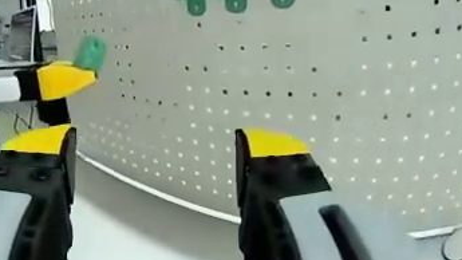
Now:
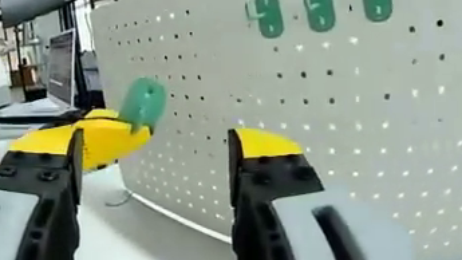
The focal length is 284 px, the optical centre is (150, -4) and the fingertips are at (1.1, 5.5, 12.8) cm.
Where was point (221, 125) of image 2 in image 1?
[173, 92]
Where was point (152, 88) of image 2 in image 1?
[97, 41]
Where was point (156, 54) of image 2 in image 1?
[113, 27]
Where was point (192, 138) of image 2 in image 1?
[146, 104]
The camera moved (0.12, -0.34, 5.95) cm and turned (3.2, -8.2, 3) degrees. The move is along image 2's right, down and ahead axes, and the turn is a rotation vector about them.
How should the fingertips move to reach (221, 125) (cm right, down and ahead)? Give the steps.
Match in image 1: (173, 92)
Lens distortion: too large to triangulate
Depth ≈ 29.3 cm
Right of the camera ≈ 8.1 cm
Down from the camera ≈ 14.6 cm
Offset = (right, down, depth) − fingertips = (8.1, 14.6, 29.3) − (1.1, 5.5, 12.8) = (7.0, 9.1, 16.5) cm
Between the fingers? no
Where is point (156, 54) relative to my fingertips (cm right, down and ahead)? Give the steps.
Match in image 1: (113, 27)
Lens distortion: small
Without the rotation = (113, 27) rotated by (-3.2, 8.2, -3) degrees = (156, 44)
Disparity in y = 44 − 54 = -10 px
Pixels from centre = 44 − (-4) = 48 px
Depth = (focal length × move down − pixels from centre × move ahead) / disparity = (284 × (-0.34) − 48 × 5.95) / (-10) = (-96.56 − 285.6) / (-10) = -382.16 / (-10) = 38.2 cm
Right of the camera = (x − centre x) × depth / focal length = (156 − 150) × 38.2 / 284 = 0.8 cm
Down from the camera = (y − centre y) × depth / focal length = (54 − (-4)) × 38.2 / 284 = 7.8 cm
Offset = (right, down, depth) − fingertips = (0.8, 7.8, 38.2) − (1.1, 5.5, 12.8) = (-0.3, 2.3, 25.4) cm
Between the fingers? no
